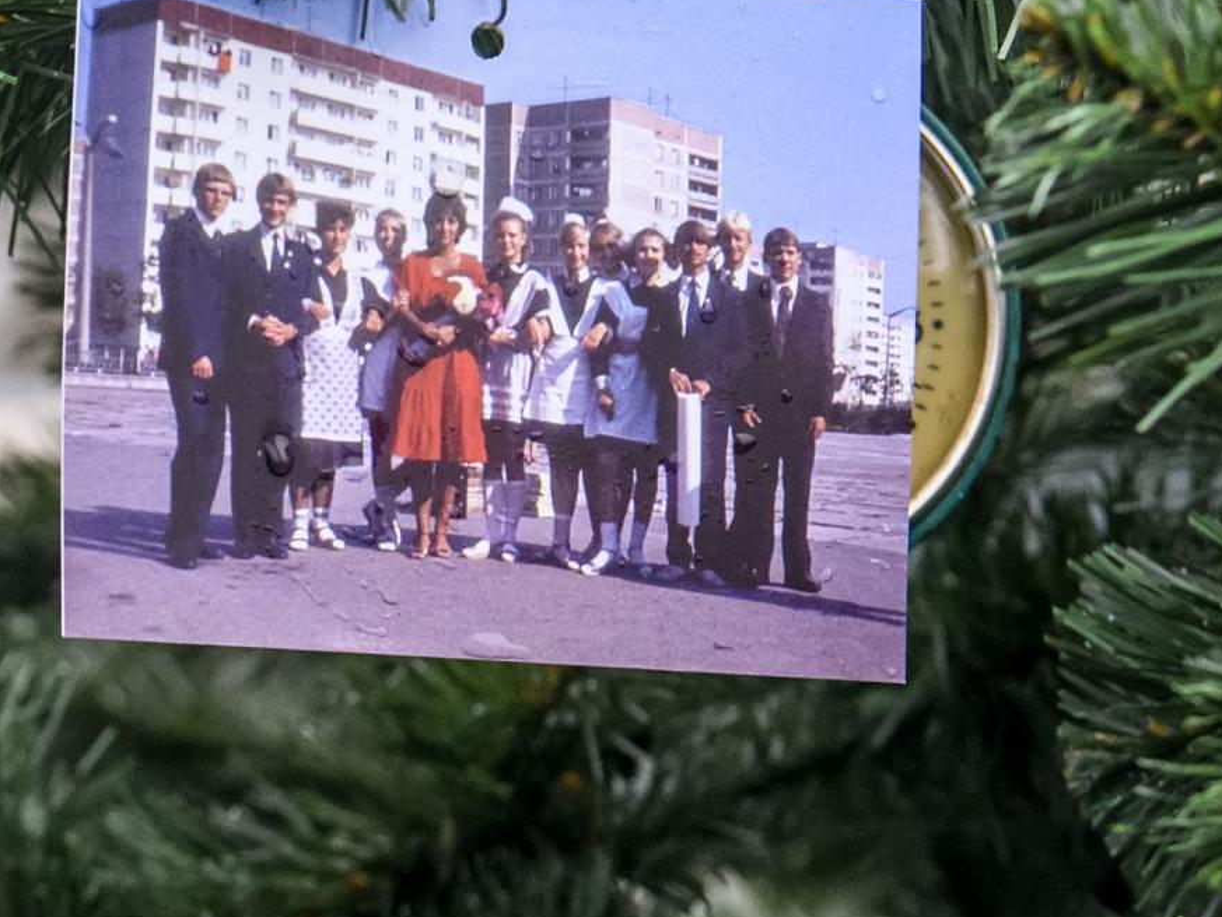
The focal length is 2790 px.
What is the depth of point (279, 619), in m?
0.484
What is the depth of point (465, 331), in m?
0.480
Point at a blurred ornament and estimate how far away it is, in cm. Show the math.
Location: (955, 336)
Opposite edges: (937, 524), (949, 135)
Span in the image = sqrt((949 - 937)^2 + (524 - 135)^2) = 389 px
Actual span ≈ 7.5 cm
Depth = focal length * actual span / span in the image = 2790 * 7.5 / 389 = 53.8 cm
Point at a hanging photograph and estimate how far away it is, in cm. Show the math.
Location: (486, 314)
Opposite edges: (70, 259), (910, 374)
Span in the image = sqrt((910 - 70)^2 + (374 - 259)^2) = 848 px
Actual span ≈ 14.7 cm
Depth = focal length * actual span / span in the image = 2790 * 14.7 / 848 = 48.4 cm
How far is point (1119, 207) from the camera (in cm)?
38.9
